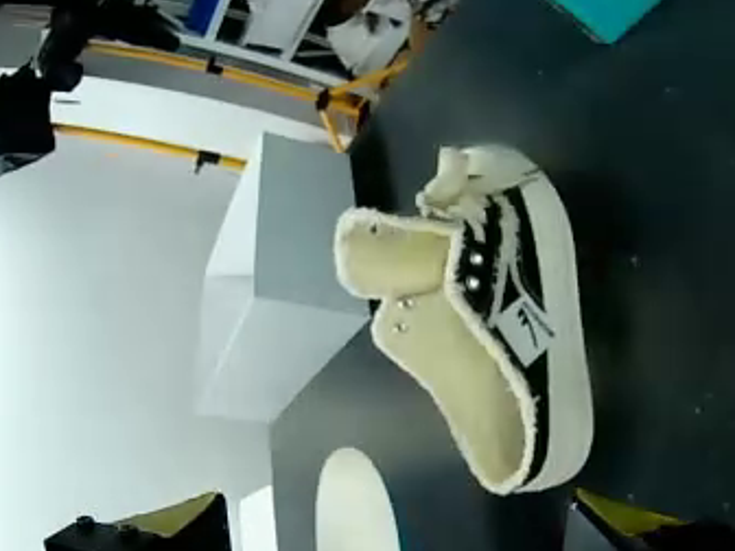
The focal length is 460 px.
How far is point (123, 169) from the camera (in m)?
1.726
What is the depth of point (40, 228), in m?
1.432
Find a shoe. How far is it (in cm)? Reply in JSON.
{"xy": [473, 280], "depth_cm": 25.4}
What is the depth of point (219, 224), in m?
1.903
